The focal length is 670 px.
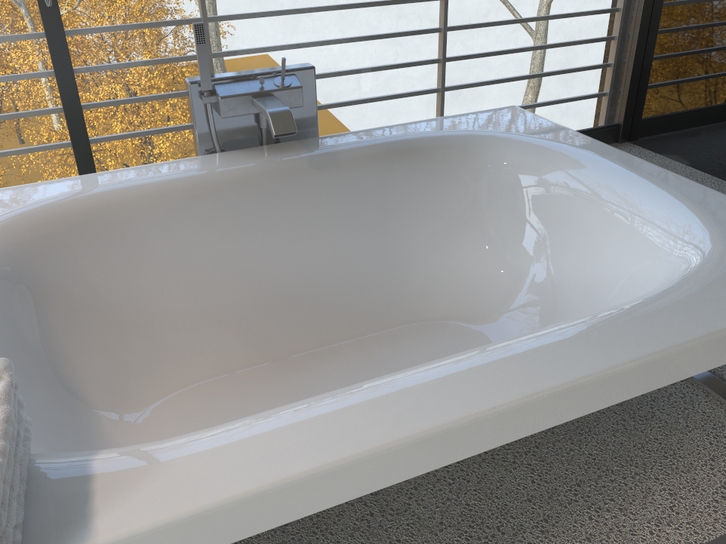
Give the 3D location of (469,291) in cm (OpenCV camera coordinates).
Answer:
(33, 6, 210)

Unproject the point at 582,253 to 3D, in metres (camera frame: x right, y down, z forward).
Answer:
(0.62, -0.05, 1.89)

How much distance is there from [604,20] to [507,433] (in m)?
4.56

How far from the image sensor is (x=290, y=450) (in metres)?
0.95

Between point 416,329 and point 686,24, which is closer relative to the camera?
point 416,329

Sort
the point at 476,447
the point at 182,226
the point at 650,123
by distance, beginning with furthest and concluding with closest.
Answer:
the point at 650,123 → the point at 182,226 → the point at 476,447

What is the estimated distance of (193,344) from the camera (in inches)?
73.7

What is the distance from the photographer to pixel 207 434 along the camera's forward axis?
987 millimetres

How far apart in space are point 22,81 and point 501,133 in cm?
3478

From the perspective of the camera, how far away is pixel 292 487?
36.1 inches

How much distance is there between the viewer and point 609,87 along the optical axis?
22.8ft

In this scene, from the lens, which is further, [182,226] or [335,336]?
[335,336]

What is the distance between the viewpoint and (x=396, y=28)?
4.14 m

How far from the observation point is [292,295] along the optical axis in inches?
78.1

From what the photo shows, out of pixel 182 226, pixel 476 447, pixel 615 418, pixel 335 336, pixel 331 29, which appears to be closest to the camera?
pixel 476 447

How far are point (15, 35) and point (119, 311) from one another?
4.17 m

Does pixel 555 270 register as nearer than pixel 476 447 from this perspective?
No

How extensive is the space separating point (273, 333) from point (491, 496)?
2.53 feet

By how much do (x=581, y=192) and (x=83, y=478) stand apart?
4.89 feet

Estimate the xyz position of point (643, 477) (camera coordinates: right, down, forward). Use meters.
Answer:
(0.64, 0.47, 1.55)

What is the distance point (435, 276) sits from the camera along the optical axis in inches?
83.4

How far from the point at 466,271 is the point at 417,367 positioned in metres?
1.03

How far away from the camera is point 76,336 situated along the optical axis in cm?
171
